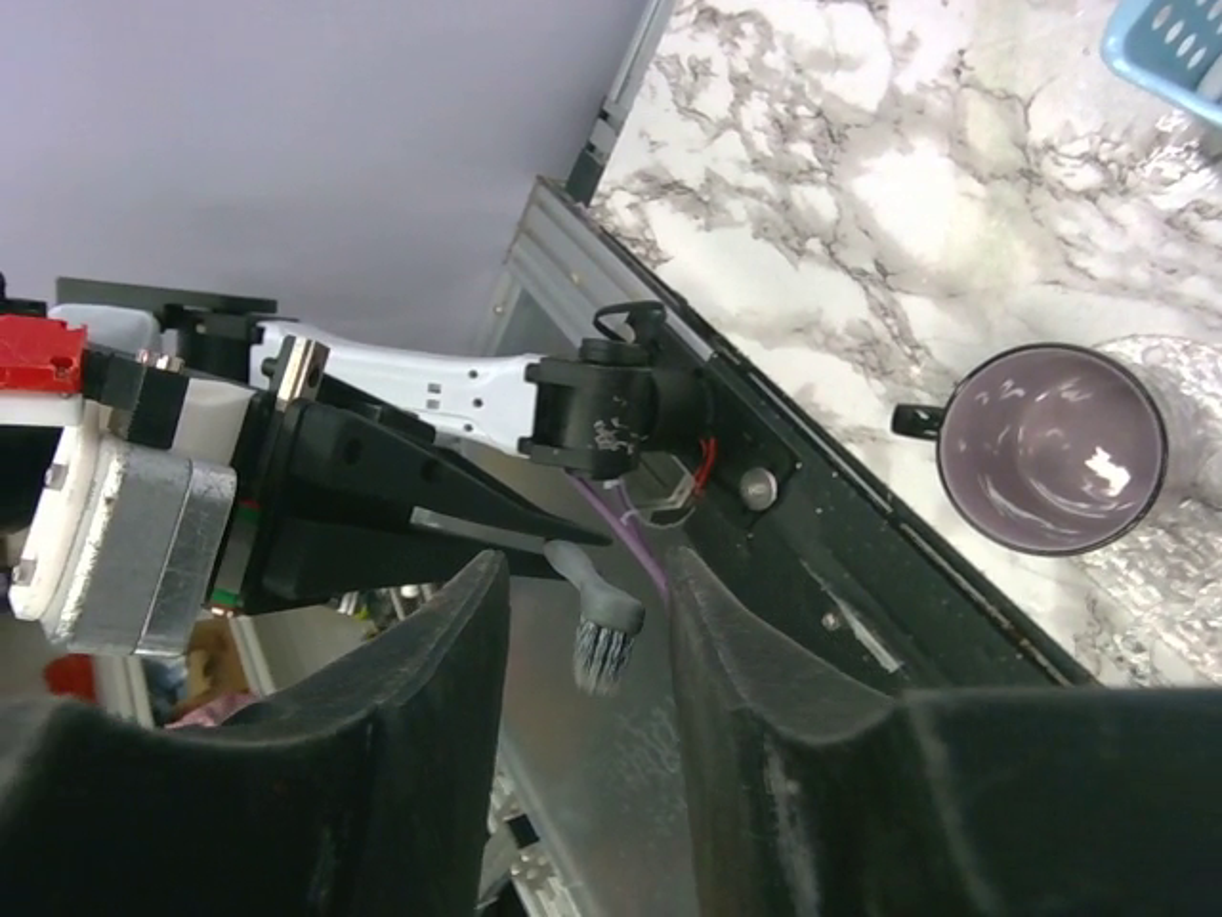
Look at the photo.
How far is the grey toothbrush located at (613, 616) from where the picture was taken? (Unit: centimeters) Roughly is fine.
21 cm
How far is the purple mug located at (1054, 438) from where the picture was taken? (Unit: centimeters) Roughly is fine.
38 cm
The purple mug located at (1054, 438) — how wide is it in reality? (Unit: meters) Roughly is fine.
0.09 m
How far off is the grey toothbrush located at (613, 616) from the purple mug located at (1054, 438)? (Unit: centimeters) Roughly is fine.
28 cm
